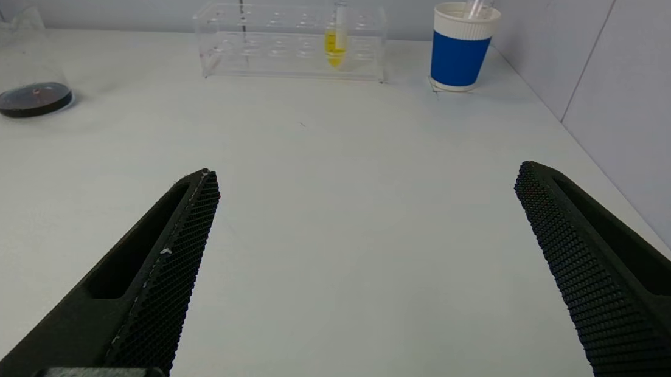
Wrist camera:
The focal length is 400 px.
* **depth at the yellow tube at (331,46) (centimeters):** 50.2
* **measured depth of point (87,172) (centimeters):** 35.1
* **camera-to-point (440,216) distance (centimeters):** 32.1
